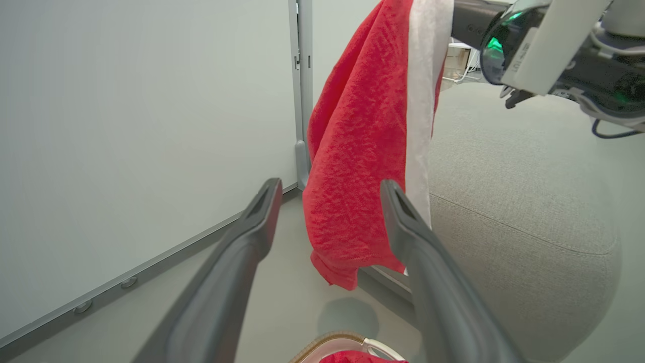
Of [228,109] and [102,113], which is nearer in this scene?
[102,113]

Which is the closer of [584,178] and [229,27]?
[584,178]

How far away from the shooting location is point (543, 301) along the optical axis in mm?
339

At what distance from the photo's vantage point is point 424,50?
0.17 metres

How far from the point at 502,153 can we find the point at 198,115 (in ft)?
2.18

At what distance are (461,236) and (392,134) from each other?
0.29m

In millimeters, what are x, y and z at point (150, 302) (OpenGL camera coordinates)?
(-419, -315, -577)

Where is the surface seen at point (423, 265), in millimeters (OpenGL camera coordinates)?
(30, -27, -71)

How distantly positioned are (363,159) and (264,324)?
1.671 ft

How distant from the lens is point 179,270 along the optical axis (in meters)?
0.66

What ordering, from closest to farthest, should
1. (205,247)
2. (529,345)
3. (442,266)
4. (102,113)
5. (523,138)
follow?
1. (442,266)
2. (529,345)
3. (102,113)
4. (523,138)
5. (205,247)

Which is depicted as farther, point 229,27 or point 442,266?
point 229,27

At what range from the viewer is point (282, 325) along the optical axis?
0.54 meters

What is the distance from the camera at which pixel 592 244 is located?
32.4 cm

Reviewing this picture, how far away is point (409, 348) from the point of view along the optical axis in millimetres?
506

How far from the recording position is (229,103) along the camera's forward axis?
614 millimetres

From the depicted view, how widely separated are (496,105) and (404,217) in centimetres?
86.2

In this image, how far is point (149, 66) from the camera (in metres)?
0.47

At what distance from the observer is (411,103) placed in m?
0.17

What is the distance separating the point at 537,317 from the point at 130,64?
2.649 feet

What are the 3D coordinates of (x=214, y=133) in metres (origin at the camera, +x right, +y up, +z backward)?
(-0.272, 0.101, -0.614)

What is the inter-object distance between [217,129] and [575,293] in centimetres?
73.9

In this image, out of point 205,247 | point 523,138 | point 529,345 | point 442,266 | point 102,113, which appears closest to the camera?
point 442,266
